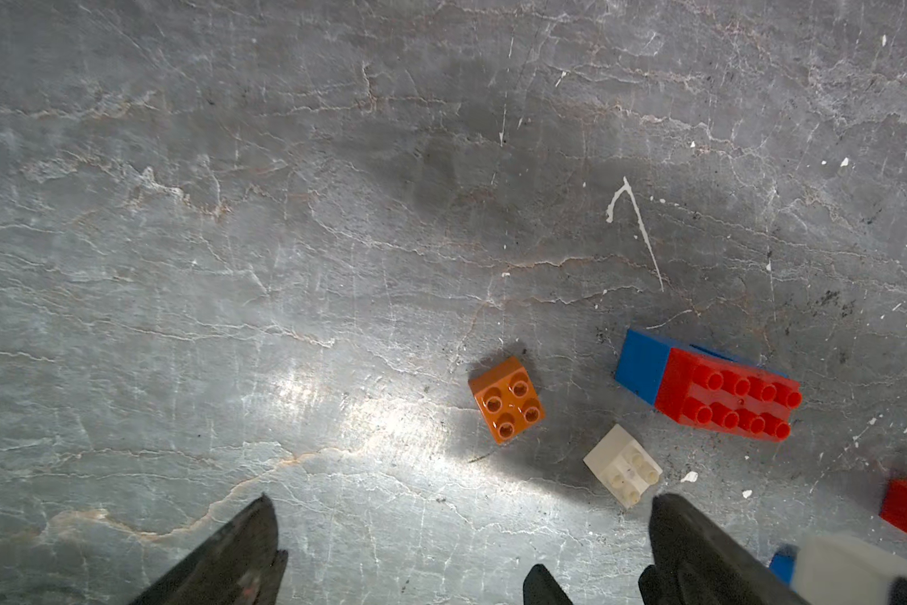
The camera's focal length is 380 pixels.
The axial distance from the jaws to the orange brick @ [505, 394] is 10.3 cm.
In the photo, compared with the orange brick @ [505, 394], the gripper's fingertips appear lower.
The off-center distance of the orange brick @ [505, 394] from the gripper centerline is 2.0 cm right.
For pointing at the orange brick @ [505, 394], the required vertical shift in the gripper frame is down.
